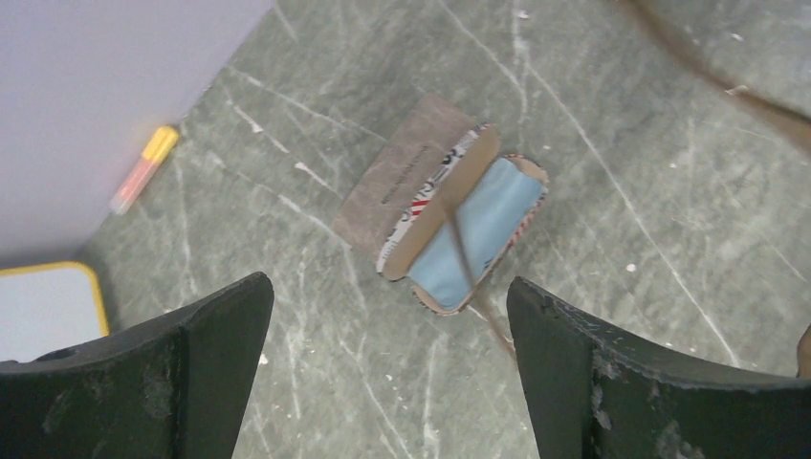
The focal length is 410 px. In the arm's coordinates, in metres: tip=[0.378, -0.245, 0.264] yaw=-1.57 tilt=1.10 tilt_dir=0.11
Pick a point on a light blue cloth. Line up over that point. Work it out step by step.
Light blue cloth: at (502, 198)
Where the gripper would land: (450, 301)
Gap right in the image: about 0.048 m
Gap up in the image: about 0.092 m
Image right, in the arm's axes = (cos(yaw), sin(yaw)) = (cos(-1.57), sin(-1.57)) = (0.001, -1.000)
Image up, in the arm's axes = (-sin(yaw), cos(yaw)) = (1.000, 0.001)
Move = gap right * image right + gap up * image up = 0.048 * (0.001, -1.000) + 0.092 * (1.000, 0.001) = (0.092, -0.048) m
New position = tip + move = (0.378, -0.245) + (0.092, -0.048) = (0.470, -0.293) m
Length of the move = sqrt(0.092^2 + (-0.048)^2) = 0.104 m
Lined up before moving (within 0.02 m)? 0.104 >= 0.02, so no
